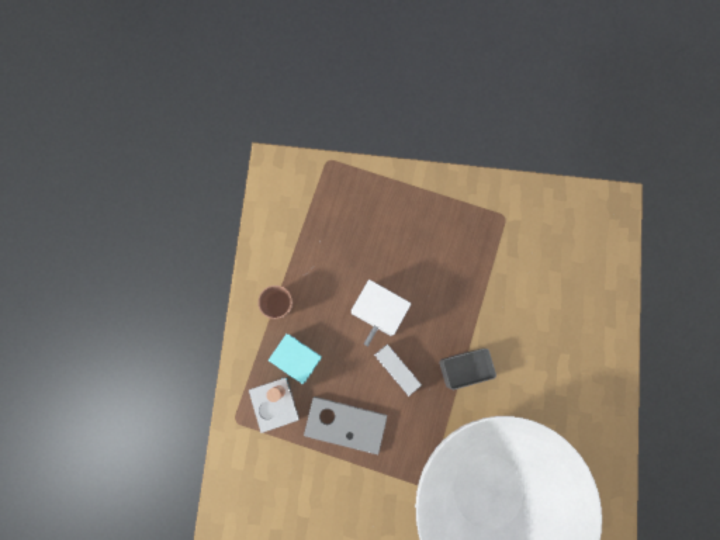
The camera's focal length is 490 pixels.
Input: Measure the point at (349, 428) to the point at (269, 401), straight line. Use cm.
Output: 13.2 cm.
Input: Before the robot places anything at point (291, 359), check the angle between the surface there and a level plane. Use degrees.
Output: 0 degrees.
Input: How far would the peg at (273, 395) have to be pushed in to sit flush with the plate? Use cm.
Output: 5.5 cm.
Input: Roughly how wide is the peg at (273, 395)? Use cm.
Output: 2.1 cm.
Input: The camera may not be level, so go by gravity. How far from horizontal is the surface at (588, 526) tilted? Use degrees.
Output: 75 degrees.
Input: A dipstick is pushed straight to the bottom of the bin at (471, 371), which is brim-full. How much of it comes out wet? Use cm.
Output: 3.1 cm.
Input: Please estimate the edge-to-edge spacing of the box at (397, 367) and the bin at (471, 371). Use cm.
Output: 4.1 cm.
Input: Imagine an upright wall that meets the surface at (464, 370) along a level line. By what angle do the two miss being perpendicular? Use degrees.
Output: 0 degrees.
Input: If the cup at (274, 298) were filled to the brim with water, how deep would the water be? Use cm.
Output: 4.3 cm.
